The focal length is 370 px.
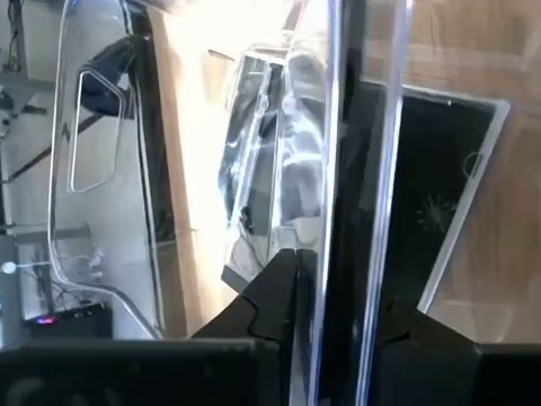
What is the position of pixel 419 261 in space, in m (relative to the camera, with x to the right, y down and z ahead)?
(0.071, 0.028, 0.171)

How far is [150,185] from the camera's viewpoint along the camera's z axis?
1.077ft

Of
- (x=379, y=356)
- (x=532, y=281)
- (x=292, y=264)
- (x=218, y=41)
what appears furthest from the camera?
(x=218, y=41)

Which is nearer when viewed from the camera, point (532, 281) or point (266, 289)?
point (266, 289)

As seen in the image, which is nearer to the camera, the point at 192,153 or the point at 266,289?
the point at 266,289

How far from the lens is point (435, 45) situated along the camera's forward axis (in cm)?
16.5

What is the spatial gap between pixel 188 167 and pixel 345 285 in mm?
239

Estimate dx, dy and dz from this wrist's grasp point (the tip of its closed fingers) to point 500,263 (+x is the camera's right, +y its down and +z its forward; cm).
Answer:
(8.4, 0.5, 4.0)

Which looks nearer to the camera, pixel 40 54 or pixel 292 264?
pixel 292 264

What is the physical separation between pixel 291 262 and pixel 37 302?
2971 millimetres

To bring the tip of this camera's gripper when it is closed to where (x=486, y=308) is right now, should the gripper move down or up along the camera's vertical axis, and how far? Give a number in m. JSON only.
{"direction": "down", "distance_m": 0.026}

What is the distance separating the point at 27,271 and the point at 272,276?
9.708 ft

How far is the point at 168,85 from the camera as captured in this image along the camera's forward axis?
0.31 m

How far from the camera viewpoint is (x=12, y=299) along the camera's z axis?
7.963 feet

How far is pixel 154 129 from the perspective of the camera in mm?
325

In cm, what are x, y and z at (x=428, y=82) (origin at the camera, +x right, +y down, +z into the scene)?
(7.4, -5.6, 16.7)

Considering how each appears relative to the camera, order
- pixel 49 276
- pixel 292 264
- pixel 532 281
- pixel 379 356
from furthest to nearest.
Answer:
pixel 49 276 → pixel 532 281 → pixel 292 264 → pixel 379 356

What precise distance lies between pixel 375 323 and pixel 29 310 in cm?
300.4

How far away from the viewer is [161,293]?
1.039 feet

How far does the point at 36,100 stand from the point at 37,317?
172.6 centimetres

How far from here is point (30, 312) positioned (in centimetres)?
247.9

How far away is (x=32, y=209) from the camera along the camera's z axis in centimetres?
324.3

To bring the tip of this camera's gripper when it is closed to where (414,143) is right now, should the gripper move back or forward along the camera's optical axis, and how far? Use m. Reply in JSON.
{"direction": "forward", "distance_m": 0.061}

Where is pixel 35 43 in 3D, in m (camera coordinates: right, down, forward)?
(-1.768, -1.201, 2.769)

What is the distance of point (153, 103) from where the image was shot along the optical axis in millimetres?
323

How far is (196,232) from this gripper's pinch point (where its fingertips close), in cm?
20.0

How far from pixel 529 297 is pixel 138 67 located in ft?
1.05
